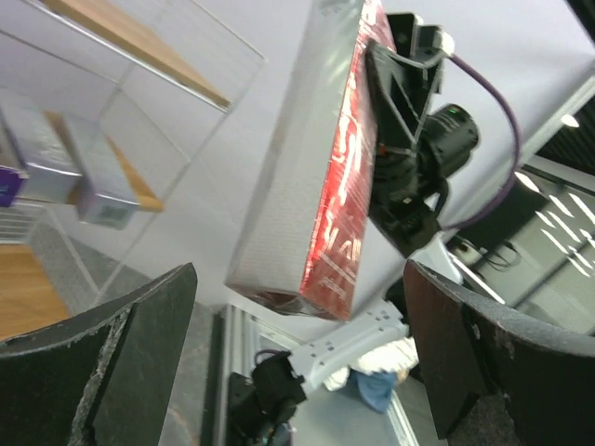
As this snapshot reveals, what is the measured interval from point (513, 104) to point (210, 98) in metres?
0.666

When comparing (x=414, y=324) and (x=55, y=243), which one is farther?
(x=55, y=243)

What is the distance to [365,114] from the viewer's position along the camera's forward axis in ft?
0.702

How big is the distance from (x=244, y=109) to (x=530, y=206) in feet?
2.465

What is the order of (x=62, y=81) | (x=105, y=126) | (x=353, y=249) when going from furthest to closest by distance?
1. (x=62, y=81)
2. (x=105, y=126)
3. (x=353, y=249)

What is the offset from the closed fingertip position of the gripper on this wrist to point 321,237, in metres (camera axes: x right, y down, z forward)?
(0.009, -0.013, 0.006)

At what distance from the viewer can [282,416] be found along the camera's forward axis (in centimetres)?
54.7

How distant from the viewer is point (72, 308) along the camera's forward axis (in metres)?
0.551

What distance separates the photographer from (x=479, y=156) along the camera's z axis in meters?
0.803

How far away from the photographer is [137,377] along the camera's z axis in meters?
0.095

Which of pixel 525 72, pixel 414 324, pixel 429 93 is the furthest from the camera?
pixel 525 72

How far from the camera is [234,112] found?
2.266 ft

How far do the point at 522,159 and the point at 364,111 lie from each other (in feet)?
2.415

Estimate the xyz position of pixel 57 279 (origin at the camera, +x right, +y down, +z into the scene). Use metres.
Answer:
(-0.390, 0.088, 0.572)

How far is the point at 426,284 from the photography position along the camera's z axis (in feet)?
0.396

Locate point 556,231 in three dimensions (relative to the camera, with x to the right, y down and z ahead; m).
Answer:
(2.802, 0.085, 3.989)

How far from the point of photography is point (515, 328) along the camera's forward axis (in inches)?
3.10

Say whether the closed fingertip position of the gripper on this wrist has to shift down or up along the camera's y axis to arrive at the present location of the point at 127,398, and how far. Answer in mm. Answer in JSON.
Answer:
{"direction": "down", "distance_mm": 25}

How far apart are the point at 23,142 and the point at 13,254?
336 mm

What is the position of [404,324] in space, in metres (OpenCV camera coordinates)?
(0.162, 0.160, 0.578)

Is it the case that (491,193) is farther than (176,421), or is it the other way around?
(491,193)

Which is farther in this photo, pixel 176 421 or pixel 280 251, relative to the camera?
pixel 176 421

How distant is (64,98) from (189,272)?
0.646 metres

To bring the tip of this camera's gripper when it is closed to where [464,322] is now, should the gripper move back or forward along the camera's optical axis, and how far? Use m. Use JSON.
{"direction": "back", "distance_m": 0.057}

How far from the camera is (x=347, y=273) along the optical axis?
181 mm

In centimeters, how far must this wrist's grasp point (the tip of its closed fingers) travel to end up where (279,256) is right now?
1.0

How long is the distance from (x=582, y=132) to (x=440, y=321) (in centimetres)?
452.9
